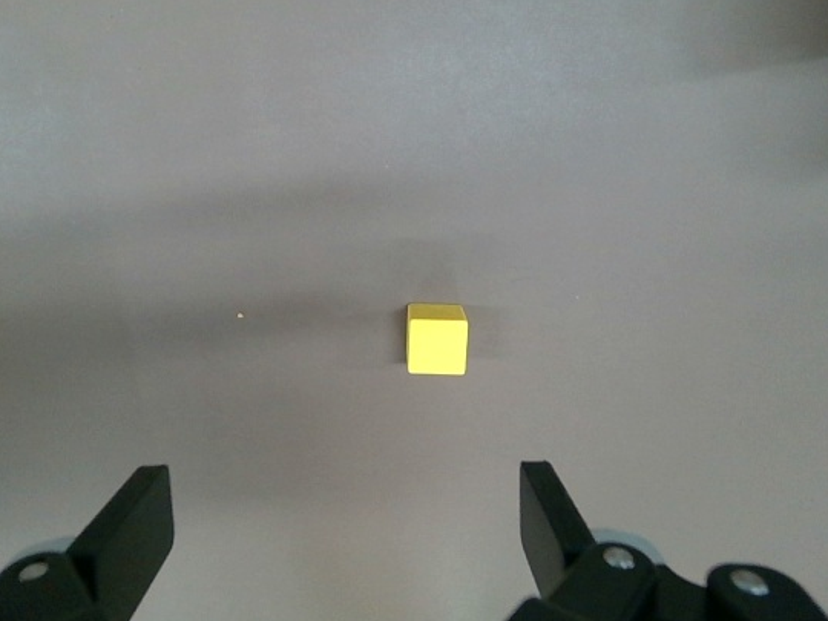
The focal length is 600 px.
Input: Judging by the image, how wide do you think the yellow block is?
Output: 5 cm.
